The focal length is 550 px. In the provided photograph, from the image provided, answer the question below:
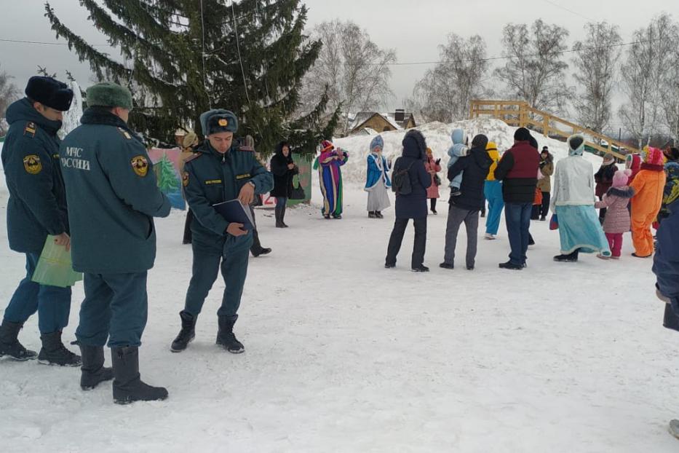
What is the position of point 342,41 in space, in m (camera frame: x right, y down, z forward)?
(0.21, -13.23, 39.16)

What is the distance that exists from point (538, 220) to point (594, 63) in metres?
27.7

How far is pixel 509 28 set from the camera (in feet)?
129

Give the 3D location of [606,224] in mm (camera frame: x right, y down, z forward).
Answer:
(4059, -28, 8328)

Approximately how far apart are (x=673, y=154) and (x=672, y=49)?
30.7 meters

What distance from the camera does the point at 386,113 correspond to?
61.6m

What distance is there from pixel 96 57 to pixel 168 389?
35.6 ft

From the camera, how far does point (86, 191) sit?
3092 mm

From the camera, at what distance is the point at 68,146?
10.1 feet

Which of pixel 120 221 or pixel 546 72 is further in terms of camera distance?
pixel 546 72

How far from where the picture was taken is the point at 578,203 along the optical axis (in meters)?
7.76

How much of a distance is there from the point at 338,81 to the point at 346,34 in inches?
131

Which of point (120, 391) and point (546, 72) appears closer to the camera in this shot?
point (120, 391)

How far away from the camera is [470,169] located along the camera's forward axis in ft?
24.5

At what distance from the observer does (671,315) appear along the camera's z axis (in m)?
2.97

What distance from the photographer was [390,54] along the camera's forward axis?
40.7 meters

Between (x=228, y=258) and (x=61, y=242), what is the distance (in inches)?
43.6

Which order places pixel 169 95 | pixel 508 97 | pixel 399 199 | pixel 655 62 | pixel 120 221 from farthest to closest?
pixel 508 97, pixel 655 62, pixel 169 95, pixel 399 199, pixel 120 221

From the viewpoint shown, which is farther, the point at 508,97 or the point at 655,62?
the point at 508,97

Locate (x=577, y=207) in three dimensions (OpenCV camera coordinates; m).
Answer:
(3.39, -0.27, 7.80)

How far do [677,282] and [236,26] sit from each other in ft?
38.6

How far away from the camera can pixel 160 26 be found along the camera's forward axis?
11.7m

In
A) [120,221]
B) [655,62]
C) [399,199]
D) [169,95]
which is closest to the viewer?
[120,221]
